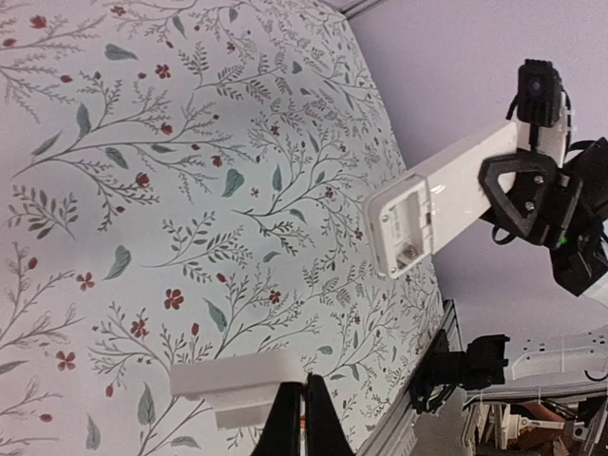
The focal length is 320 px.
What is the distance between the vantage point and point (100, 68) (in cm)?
20.9

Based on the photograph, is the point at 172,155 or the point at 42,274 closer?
the point at 42,274

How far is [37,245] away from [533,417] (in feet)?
5.29

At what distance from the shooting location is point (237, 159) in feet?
1.00

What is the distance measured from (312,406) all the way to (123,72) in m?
0.28

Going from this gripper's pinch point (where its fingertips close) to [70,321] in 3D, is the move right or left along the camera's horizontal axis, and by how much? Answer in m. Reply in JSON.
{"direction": "left", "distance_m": 0.148}

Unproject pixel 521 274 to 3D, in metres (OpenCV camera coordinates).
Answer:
(0.490, 0.114, 0.603)

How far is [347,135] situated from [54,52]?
40.1cm

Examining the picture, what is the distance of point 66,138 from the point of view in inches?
7.25

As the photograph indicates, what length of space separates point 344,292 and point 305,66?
0.32 m

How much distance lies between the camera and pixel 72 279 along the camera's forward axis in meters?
0.17

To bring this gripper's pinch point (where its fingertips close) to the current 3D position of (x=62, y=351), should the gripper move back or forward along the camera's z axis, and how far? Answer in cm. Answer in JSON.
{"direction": "forward", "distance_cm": 6.2}

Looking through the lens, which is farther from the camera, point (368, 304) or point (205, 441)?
point (368, 304)

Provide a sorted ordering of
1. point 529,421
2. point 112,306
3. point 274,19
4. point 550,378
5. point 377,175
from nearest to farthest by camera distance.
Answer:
1. point 112,306
2. point 274,19
3. point 377,175
4. point 550,378
5. point 529,421

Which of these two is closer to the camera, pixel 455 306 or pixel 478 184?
pixel 478 184

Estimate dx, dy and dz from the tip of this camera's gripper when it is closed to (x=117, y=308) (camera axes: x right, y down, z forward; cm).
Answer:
(-12.6, 0.5, 9.9)

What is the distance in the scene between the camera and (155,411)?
0.623 ft

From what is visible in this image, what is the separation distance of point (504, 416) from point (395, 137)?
1.23 meters

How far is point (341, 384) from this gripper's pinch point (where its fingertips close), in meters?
0.29

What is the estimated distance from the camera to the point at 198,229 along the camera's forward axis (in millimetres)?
257

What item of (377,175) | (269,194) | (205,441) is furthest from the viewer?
(377,175)

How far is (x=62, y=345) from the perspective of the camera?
0.16m

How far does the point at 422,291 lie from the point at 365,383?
0.835 feet

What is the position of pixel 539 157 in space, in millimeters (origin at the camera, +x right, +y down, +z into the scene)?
(173, -48, 189)

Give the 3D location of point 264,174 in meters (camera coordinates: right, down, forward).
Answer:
(-0.038, -0.050, 0.329)

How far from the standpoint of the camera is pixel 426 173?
0.530 ft

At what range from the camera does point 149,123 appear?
9.44 inches
